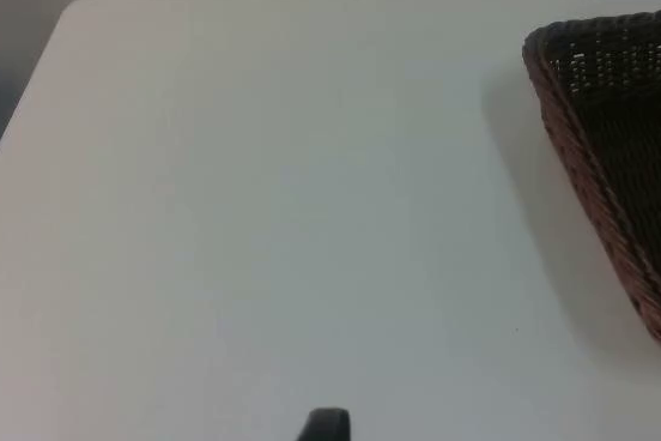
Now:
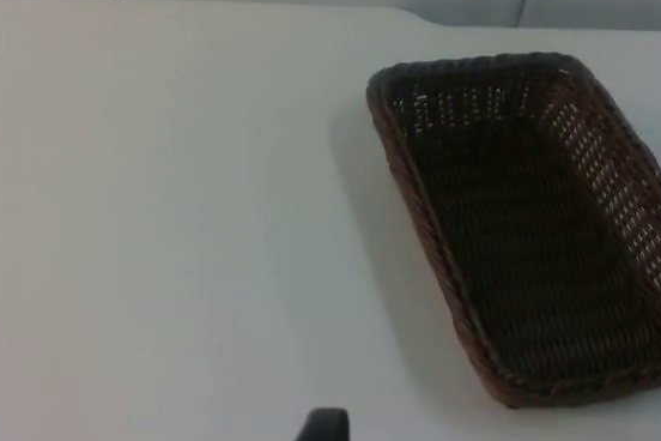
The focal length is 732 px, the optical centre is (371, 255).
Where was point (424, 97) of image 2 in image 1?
[581, 55]
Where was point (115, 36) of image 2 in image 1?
[282, 21]
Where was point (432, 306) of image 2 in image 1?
[592, 256]
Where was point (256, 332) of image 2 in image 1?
[416, 277]
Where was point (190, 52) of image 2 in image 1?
[350, 31]
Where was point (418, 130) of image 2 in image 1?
[574, 90]
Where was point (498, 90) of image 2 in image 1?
[660, 47]
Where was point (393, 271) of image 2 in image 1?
[550, 224]
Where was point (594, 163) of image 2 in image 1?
out of view
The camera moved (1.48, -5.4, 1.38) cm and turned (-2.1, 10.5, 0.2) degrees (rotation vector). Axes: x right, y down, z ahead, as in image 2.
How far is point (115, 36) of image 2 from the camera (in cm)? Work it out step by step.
Match in image 1: (282, 21)
Lens distortion: small
Corrected for the turn = (282, 21) rotated by (2.1, -10.5, -0.2) degrees = (138, -19)
Parallax in y = -19 - 36 = -55 px
Pixels from centre = -19 - 255 = -274 px
Depth = (focal length × move down - pixels from centre × move ahead) / parallax = (732 × (-5.4) - (-274) × 1.38) / (-55) = (-3952.8 - (-378.12)) / (-55) = -3574.68 / (-55) = 65.0 cm
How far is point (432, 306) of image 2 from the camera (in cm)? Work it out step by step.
Match in image 1: (592, 256)
Lens distortion: small
Corrected for the turn = (592, 256) rotated by (2.1, -10.5, -0.2) degrees = (452, 229)
Parallax in y = 229 - 306 = -77 px
Pixels from centre = 229 - 255 = -26 px
Depth = (focal length × move down - pixels from centre × move ahead) / parallax = (732 × (-5.4) - (-26) × 1.38) / (-77) = (-3952.8 - (-35.88)) / (-77) = -3916.92 / (-77) = 50.9 cm
